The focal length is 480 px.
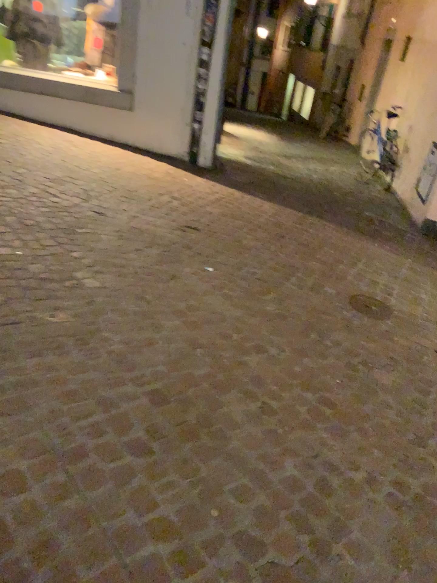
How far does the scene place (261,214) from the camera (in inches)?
174

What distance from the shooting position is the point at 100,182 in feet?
14.0

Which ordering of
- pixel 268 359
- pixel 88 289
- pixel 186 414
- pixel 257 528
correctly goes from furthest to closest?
pixel 88 289 > pixel 268 359 > pixel 186 414 > pixel 257 528

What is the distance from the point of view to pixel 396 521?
1.70 m

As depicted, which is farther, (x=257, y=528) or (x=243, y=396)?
(x=243, y=396)

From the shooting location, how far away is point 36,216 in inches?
131

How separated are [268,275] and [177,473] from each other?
1923 millimetres

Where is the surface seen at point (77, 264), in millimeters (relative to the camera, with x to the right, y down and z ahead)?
(-827, -124, 2854)

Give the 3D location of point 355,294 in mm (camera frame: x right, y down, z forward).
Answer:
(969, 61, 3416)

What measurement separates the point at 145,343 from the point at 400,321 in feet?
5.90

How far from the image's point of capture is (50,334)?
2168 mm

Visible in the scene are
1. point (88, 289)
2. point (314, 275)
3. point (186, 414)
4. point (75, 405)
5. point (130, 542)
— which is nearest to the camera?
point (130, 542)

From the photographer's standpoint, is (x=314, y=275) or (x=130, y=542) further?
(x=314, y=275)

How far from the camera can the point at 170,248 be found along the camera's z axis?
340 centimetres

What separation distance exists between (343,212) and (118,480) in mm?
3986

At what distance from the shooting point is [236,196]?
4695 millimetres

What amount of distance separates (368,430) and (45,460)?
53.1 inches

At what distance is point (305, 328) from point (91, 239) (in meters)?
1.51

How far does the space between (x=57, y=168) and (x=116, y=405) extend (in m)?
3.08

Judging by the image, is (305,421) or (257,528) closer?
(257,528)

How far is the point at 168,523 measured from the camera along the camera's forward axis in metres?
1.46

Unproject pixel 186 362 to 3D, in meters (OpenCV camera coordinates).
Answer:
(-0.14, 0.36, 2.24)

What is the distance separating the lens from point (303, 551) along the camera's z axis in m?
1.50
